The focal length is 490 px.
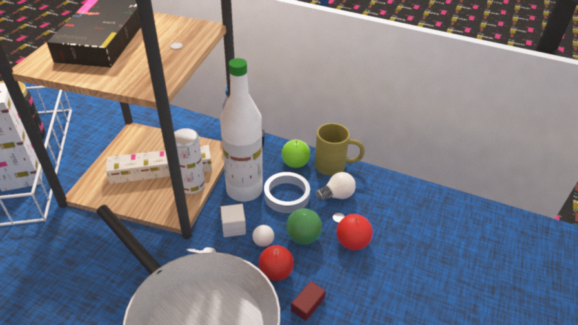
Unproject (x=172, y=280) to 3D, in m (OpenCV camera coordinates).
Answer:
(-0.198, 0.200, 0.826)

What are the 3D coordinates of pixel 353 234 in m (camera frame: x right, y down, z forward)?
(0.115, 0.128, 0.867)

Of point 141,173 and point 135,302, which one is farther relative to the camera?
point 141,173

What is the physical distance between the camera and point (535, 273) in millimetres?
878

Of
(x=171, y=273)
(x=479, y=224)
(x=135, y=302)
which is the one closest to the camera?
(x=135, y=302)

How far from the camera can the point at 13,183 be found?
3.243 ft

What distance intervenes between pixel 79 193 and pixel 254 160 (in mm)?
365

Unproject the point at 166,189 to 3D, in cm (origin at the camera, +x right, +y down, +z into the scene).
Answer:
(-25.1, 5.6, 99.0)

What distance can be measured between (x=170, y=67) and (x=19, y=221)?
1.459 feet

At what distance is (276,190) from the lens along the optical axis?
1015mm

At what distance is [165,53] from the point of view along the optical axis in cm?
81.7

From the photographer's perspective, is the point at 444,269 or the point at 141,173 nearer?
the point at 444,269

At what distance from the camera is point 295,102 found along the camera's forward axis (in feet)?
4.780

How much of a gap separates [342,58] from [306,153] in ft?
1.259

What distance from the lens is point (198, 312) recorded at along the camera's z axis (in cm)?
80.0

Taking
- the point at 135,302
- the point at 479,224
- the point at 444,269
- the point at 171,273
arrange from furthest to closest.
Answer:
the point at 479,224 > the point at 444,269 > the point at 171,273 > the point at 135,302

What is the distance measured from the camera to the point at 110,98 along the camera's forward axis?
0.737m

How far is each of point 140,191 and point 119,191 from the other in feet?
0.139

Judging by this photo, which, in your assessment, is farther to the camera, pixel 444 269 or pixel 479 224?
pixel 479 224

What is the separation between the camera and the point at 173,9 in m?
1.423

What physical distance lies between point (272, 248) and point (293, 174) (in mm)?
222

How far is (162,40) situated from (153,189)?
30.8 cm

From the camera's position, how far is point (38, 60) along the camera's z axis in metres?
0.789
